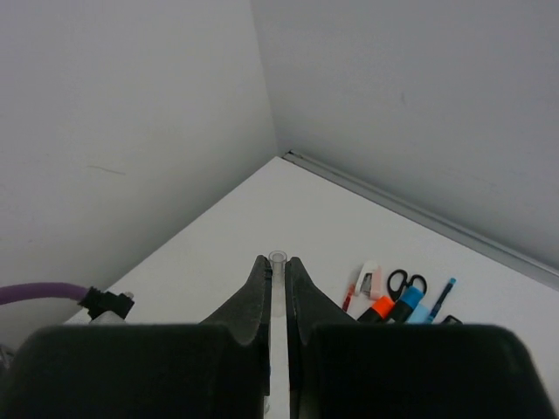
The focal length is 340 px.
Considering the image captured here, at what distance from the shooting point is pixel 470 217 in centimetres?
67.3

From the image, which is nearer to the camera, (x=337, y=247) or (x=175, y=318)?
(x=175, y=318)

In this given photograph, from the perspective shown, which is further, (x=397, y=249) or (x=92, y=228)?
(x=92, y=228)

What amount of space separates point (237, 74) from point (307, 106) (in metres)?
0.182

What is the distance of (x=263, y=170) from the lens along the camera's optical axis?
0.856 metres

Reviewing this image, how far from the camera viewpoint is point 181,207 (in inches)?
33.48

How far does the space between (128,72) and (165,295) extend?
1.370ft

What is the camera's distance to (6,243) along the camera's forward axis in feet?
1.957

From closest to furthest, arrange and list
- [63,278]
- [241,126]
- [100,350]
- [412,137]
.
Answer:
[100,350], [412,137], [63,278], [241,126]

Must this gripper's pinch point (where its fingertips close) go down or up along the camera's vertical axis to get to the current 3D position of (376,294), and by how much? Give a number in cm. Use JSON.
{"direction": "down", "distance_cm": 11.4}

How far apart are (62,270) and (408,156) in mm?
740

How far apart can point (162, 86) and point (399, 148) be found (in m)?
0.493

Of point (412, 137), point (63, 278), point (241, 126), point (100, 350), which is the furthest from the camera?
point (241, 126)

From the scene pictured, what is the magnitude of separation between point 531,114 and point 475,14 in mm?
164

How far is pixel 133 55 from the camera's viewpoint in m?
0.615

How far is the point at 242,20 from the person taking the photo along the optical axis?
29.39 inches

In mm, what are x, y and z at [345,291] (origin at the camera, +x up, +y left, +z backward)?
(-138, -107, -599)

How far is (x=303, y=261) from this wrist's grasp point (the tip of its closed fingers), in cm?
51.1

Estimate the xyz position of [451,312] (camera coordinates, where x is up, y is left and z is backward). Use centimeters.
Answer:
(-16.1, -26.8, -54.7)

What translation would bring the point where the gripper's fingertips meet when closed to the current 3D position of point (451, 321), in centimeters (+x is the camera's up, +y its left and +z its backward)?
(-14.6, -26.0, -37.7)

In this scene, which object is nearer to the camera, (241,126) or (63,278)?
(63,278)

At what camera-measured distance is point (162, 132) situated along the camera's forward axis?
0.723 m

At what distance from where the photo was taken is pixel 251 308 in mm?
89

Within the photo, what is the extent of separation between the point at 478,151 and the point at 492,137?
0.036 m

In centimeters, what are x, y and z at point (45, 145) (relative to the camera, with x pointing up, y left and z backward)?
(11.3, 40.3, -57.6)

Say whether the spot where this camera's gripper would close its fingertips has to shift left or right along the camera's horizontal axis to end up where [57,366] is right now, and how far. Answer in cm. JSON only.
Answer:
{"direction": "left", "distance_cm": 1.9}

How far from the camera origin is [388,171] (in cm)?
75.7
